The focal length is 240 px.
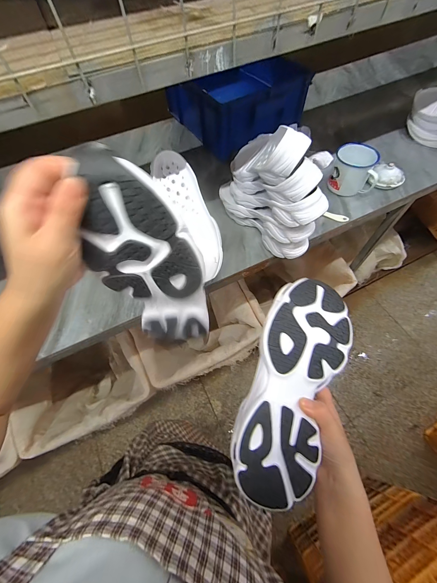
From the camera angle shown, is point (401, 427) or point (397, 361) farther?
point (397, 361)

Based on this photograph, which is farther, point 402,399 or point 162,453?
point 402,399

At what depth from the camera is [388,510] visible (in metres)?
0.808

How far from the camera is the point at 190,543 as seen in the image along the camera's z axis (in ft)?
0.697

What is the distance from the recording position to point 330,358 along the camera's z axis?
0.312m

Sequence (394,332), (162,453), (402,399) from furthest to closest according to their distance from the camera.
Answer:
(394,332)
(402,399)
(162,453)

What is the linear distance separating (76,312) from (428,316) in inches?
75.06

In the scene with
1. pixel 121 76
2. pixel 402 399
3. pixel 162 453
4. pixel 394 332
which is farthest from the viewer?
pixel 394 332

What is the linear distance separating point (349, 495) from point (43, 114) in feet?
1.900

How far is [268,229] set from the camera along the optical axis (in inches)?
21.79

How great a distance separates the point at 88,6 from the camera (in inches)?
16.40

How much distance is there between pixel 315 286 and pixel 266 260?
0.266m

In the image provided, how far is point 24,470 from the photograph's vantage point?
46.42 inches

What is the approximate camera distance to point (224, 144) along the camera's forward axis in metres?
0.750

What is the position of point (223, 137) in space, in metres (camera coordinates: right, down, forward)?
(0.015, -0.474, 0.734)

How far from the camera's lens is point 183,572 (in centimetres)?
18.6

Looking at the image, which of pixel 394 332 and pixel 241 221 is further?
pixel 394 332

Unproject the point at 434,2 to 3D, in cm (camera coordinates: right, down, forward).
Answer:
(36.3, -48.7, 40.2)

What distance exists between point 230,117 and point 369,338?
4.694 ft

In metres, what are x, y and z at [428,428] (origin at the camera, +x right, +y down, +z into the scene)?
(1.060, 0.688, 1.201)

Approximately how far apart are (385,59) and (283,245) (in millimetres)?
1320

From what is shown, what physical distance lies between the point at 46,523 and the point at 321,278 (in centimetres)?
116.3

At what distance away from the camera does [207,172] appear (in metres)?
0.785
